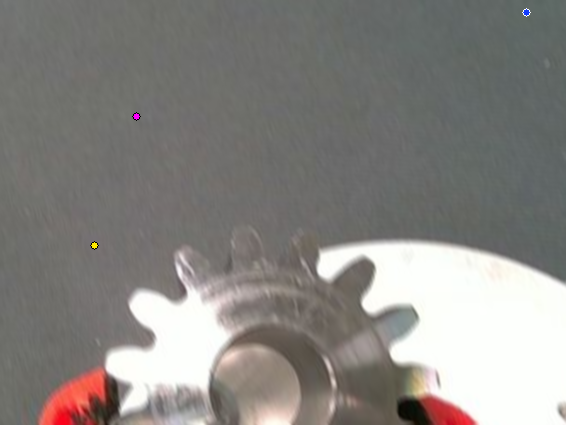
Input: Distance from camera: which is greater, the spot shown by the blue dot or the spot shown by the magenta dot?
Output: spot shown by the blue dot
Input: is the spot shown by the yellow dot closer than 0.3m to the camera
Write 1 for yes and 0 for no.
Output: 1
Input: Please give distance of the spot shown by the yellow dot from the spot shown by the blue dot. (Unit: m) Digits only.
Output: 0.131
